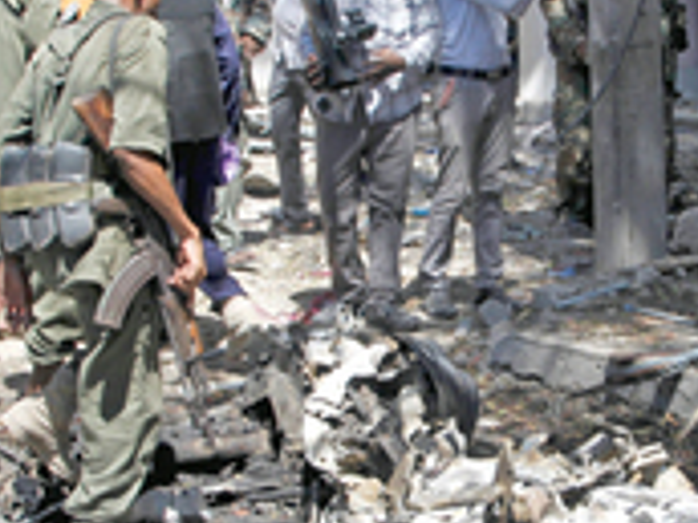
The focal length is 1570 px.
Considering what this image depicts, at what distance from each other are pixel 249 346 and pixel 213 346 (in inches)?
34.8

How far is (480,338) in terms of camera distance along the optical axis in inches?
299

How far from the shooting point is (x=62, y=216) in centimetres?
485

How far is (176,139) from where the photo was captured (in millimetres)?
6897

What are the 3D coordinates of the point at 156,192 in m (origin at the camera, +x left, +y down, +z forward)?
(0.57, -0.20, 4.84)

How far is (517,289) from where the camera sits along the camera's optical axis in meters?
8.59

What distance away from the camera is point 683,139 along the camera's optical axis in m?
12.6

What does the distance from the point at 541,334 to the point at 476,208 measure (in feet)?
3.73

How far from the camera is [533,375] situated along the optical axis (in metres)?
6.98

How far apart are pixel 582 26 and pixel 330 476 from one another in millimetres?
6191

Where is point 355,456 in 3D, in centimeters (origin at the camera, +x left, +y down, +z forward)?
(-2, 47, 380)

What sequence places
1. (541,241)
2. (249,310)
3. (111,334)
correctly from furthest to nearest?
1. (541,241)
2. (249,310)
3. (111,334)

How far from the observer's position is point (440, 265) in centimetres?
813

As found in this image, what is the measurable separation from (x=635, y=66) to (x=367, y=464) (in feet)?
15.9

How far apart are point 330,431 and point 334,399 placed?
0.38 ft

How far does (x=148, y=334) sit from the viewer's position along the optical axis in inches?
194

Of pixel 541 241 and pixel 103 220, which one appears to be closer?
pixel 103 220

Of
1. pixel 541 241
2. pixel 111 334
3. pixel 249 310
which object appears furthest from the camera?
pixel 541 241

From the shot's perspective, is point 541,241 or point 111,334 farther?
point 541,241

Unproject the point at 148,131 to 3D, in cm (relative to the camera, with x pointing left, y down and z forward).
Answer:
(59, -38, 482)

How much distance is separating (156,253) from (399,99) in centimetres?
318

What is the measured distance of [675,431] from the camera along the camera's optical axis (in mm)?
6039

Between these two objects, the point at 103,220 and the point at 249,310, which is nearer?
the point at 103,220
